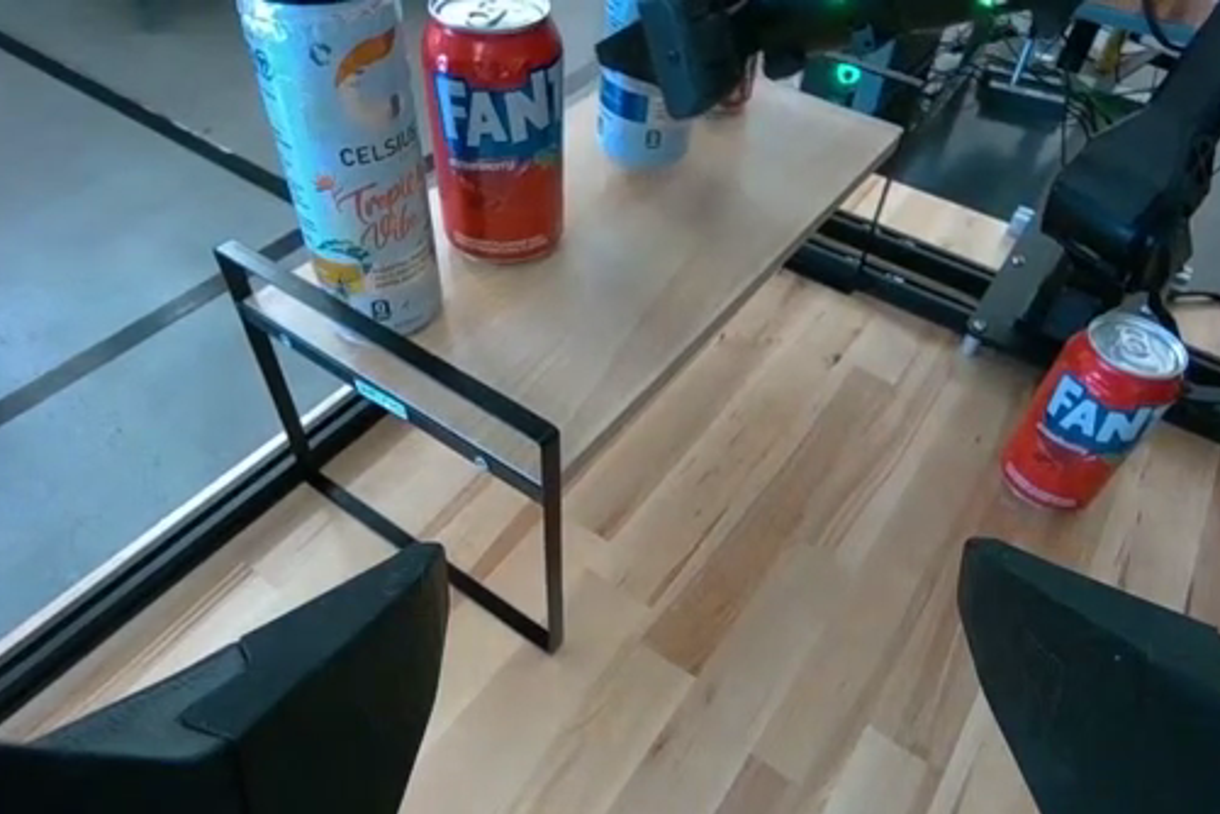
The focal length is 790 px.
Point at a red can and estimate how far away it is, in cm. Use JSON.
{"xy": [1111, 381], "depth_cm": 44.4}
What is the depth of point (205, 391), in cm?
176.7
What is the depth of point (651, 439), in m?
0.55
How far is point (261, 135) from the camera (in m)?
2.45
